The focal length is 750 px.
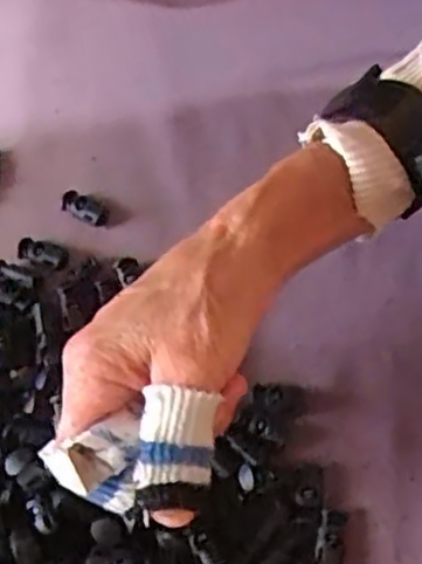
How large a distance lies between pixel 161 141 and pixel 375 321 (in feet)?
0.553

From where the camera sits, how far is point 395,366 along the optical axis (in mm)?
383

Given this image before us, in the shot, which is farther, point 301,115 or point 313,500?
point 301,115

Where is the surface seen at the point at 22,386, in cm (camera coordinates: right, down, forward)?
(-9.0, 5.0, 36.8)

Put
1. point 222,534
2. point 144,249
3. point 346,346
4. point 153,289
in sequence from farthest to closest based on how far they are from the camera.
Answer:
point 144,249 → point 346,346 → point 222,534 → point 153,289

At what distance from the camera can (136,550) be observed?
329mm

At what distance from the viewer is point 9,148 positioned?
1.507 ft

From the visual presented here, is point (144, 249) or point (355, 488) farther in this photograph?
point (144, 249)

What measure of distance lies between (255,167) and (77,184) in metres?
0.109

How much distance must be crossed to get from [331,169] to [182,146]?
0.161 m

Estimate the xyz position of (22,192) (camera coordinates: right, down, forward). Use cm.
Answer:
(-11.0, -5.3, 44.6)

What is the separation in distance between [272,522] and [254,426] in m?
0.046

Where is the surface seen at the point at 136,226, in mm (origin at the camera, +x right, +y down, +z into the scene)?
(-43, -33, 438)

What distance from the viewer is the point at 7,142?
46.2 cm

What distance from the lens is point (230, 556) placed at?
0.335 metres

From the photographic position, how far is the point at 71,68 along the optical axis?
0.491 meters

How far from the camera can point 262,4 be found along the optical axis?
0.513 metres

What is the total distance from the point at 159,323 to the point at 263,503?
0.121m

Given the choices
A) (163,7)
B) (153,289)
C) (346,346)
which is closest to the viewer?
(153,289)

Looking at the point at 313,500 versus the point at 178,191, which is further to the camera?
the point at 178,191

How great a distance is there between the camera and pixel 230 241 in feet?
0.953

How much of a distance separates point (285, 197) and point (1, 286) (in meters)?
0.180

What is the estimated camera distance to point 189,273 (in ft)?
0.923
